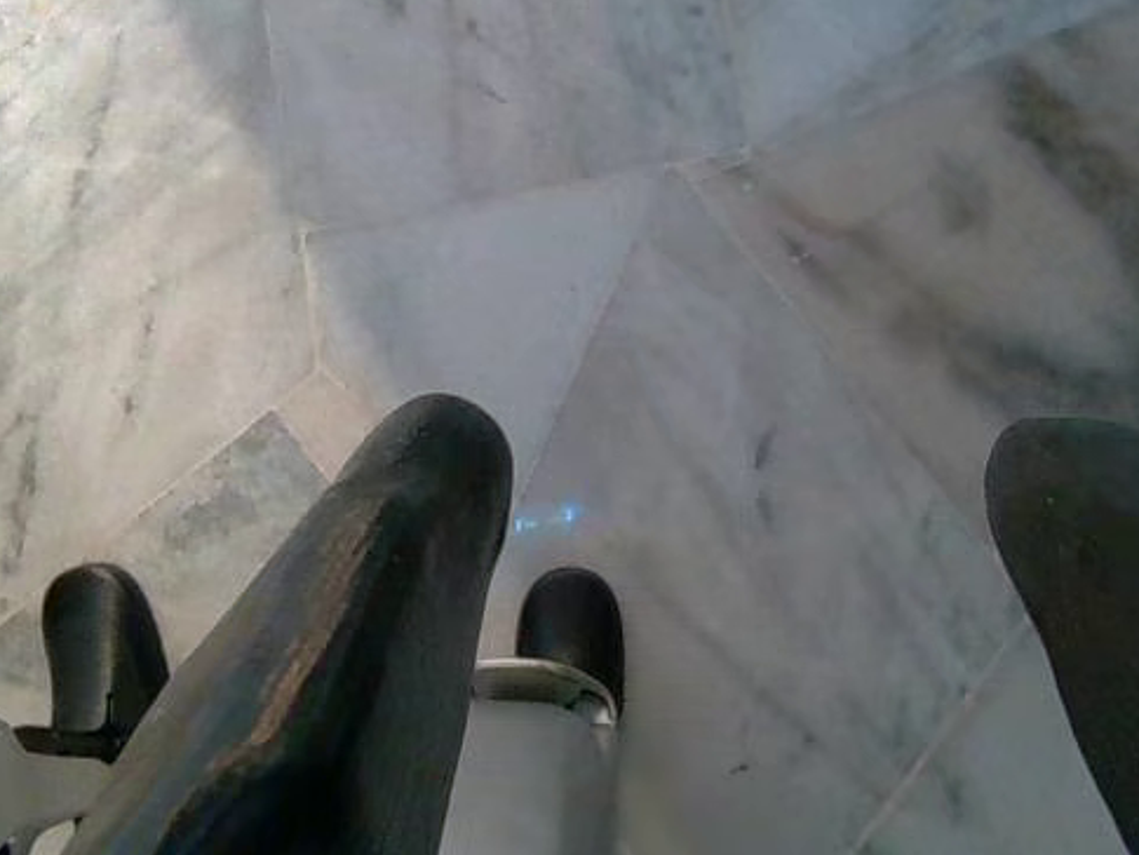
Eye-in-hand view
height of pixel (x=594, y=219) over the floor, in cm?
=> 0
